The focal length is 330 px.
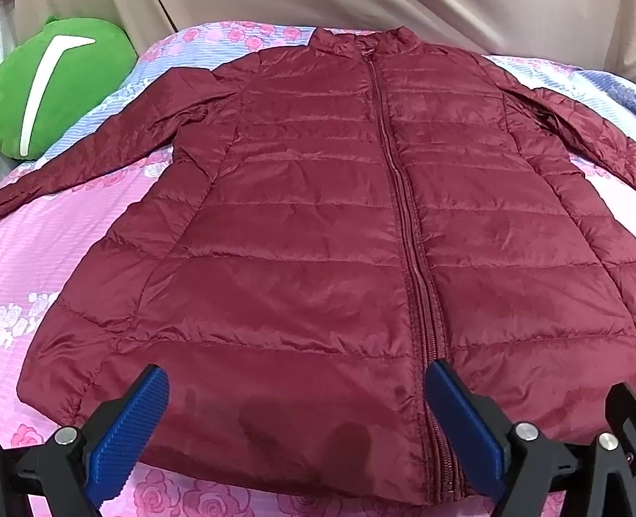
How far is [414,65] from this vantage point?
0.438 metres

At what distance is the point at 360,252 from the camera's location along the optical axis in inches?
8.81

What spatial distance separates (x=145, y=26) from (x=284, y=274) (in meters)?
0.673

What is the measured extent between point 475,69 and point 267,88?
0.329m

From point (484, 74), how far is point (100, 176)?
0.587 metres

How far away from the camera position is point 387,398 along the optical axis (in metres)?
0.148

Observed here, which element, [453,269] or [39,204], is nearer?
[453,269]

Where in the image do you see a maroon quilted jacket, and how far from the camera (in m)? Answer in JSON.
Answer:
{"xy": [350, 253], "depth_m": 0.222}

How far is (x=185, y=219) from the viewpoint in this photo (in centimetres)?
26.3

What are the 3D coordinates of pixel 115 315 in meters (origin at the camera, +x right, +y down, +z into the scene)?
(-0.137, 0.038, 0.193)

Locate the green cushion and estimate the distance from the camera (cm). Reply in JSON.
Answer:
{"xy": [53, 86], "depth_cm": 42.3}

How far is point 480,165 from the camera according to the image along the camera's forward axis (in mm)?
304

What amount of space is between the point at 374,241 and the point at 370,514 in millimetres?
173

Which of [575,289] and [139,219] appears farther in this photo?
[139,219]

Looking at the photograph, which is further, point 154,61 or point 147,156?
point 154,61

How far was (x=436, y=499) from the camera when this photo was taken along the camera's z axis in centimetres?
10.7

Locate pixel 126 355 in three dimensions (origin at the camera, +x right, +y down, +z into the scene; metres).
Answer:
(-0.115, 0.058, 0.171)

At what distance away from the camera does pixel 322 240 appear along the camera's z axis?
233mm

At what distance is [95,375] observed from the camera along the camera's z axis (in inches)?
6.32
